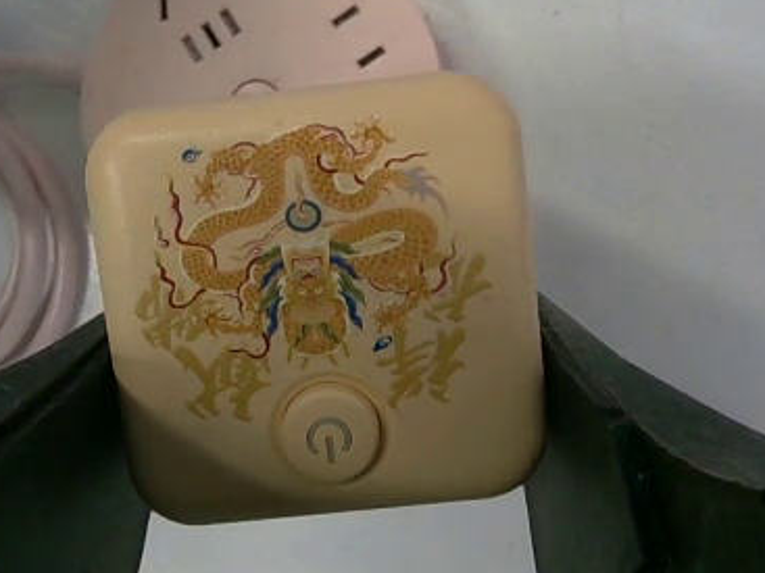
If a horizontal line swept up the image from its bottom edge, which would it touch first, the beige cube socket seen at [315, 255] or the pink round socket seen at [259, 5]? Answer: the beige cube socket
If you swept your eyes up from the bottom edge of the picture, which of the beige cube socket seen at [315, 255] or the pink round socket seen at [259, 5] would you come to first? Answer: the beige cube socket
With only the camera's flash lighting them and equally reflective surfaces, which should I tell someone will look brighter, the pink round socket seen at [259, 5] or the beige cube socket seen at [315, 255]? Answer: the beige cube socket
